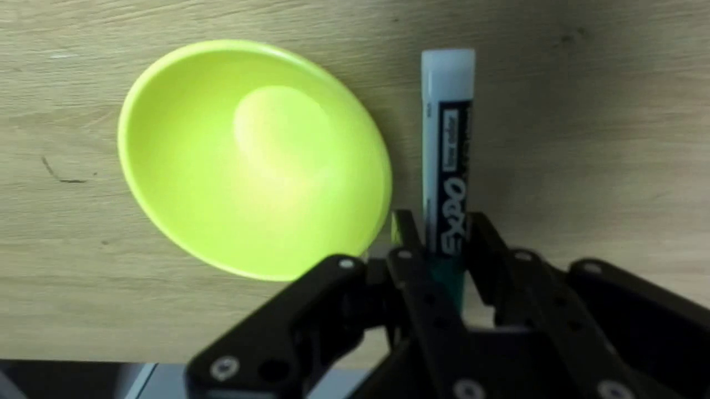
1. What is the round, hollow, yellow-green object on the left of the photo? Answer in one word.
Bowl
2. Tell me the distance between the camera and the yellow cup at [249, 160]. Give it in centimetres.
Approx. 31.9 centimeters.
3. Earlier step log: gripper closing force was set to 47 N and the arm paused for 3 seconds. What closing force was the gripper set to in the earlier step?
The gripper's closing force was set to 47 N.
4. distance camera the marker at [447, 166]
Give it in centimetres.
Approx. 14.2 centimeters.
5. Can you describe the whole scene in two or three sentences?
A black gripper reaches in from the bottom of the view and has an Expo marker between its fingers. To the left, a bright yellow-green bowl sits on a light wood-grain surface. The front edge of the surface is visible near the bottom left.
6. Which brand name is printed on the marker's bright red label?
The label is black; it says Expo.
